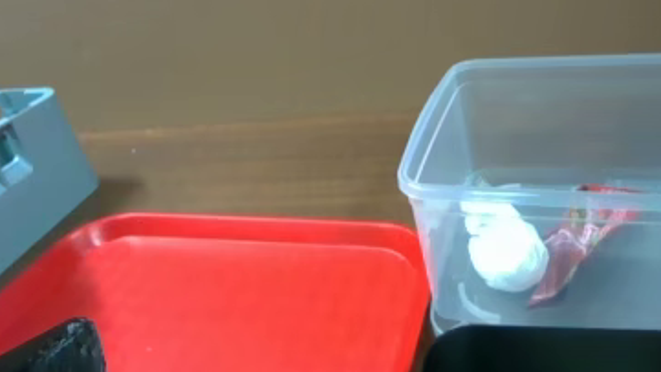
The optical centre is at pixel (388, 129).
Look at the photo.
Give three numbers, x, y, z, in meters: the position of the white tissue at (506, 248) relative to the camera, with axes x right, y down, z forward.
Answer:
[0.060, 0.059, 0.300]
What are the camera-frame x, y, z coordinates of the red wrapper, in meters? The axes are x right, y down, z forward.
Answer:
[0.092, 0.044, 0.276]
